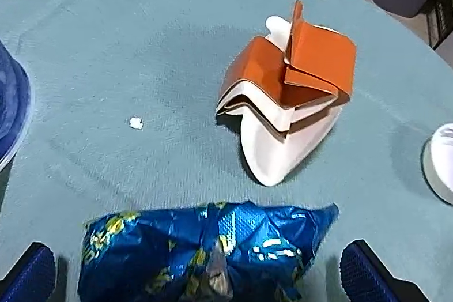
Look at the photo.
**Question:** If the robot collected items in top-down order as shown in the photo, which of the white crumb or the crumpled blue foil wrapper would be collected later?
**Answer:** The crumpled blue foil wrapper

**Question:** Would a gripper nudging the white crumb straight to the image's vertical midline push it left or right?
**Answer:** Right

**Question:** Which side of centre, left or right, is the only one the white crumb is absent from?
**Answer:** Right

